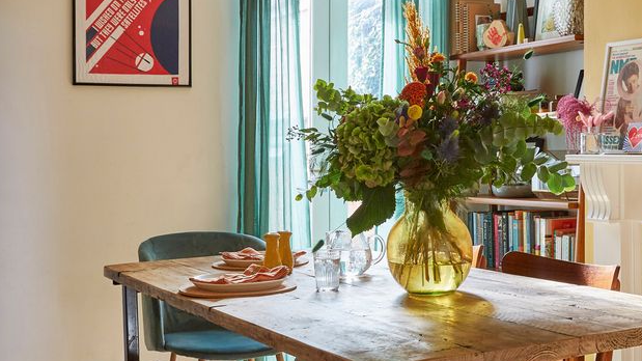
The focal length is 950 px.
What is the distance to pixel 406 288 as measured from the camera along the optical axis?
2.48 metres

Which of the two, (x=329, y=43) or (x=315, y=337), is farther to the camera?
(x=329, y=43)

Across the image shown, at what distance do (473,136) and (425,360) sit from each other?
2.40 feet

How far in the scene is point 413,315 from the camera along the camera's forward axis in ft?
7.17

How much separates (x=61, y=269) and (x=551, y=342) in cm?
293

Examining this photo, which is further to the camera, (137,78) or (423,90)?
(137,78)

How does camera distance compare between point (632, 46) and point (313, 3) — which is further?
point (313, 3)

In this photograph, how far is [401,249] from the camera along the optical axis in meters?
2.45

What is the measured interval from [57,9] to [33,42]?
18cm

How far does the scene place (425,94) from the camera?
230 cm

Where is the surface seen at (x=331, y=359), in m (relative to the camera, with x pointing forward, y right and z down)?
(1.80, 0.02, 0.34)

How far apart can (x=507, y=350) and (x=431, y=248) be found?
2.02ft

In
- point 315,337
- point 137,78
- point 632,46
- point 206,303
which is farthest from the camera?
point 137,78

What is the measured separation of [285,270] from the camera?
9.08ft

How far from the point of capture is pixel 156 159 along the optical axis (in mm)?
4491

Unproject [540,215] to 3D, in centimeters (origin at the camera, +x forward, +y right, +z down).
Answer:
(465, 109, 17)

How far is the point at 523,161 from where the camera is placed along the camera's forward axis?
7.67 ft

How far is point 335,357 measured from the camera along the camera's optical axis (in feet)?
5.86

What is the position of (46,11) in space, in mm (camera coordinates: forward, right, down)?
(4261, -1215, -745)

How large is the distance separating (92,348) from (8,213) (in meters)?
0.72

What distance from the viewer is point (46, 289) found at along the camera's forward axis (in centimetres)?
428

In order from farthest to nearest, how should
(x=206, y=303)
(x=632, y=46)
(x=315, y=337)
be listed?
(x=632, y=46)
(x=206, y=303)
(x=315, y=337)

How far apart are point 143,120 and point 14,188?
2.15ft
